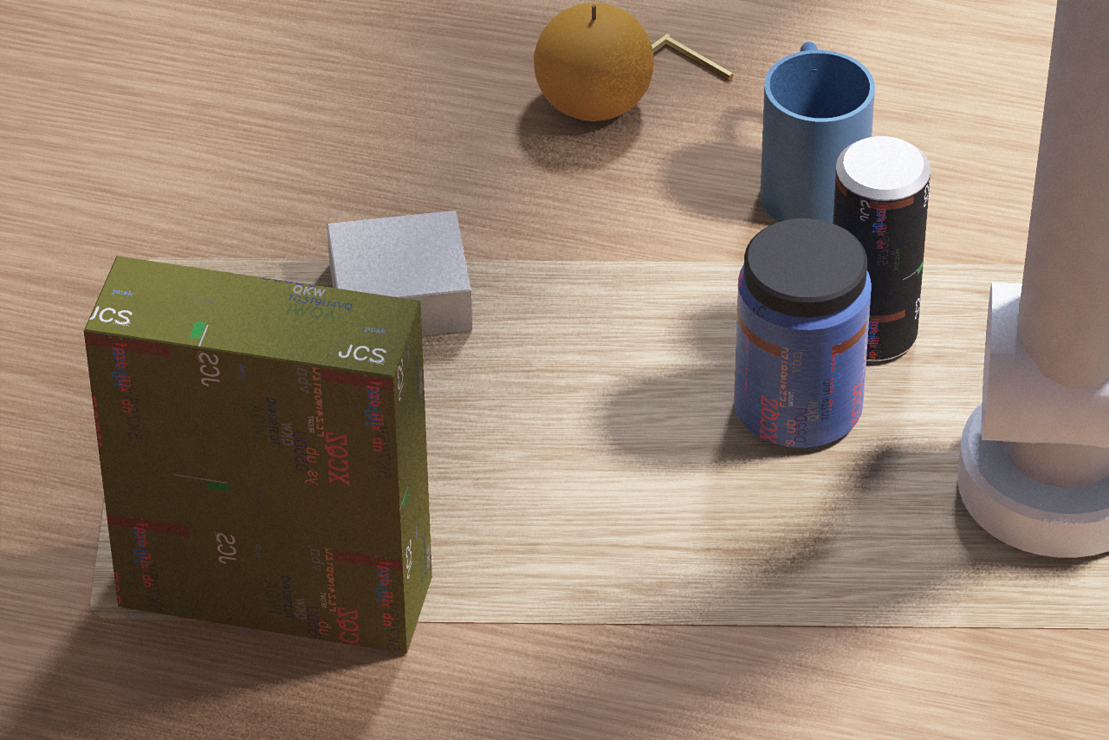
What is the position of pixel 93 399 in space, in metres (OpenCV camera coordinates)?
(-0.239, 0.015, 2.072)

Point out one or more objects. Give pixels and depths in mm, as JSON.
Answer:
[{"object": "box", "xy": [262, 451], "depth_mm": 2072}, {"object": "can", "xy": [886, 233], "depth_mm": 2243}]

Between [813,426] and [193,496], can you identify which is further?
[813,426]

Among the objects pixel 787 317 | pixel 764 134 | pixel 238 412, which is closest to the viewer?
pixel 238 412

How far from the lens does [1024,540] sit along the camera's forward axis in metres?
2.200

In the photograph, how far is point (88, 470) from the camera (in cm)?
226.2

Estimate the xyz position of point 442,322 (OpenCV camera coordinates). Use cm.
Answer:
(-6.5, -2.8, 233.0)

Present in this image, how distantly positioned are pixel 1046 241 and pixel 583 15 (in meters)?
0.481

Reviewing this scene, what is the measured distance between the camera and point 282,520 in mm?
2106

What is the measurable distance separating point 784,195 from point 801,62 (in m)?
0.080

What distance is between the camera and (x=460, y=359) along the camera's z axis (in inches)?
91.44

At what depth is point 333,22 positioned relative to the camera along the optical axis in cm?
254.2

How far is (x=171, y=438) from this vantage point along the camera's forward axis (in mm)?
2080

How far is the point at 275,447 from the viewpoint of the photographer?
206.8 cm

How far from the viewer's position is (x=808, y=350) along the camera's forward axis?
2207 millimetres

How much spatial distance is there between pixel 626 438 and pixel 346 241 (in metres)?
0.212

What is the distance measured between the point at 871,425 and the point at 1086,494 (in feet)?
0.480

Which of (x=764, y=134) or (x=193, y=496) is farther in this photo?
(x=764, y=134)
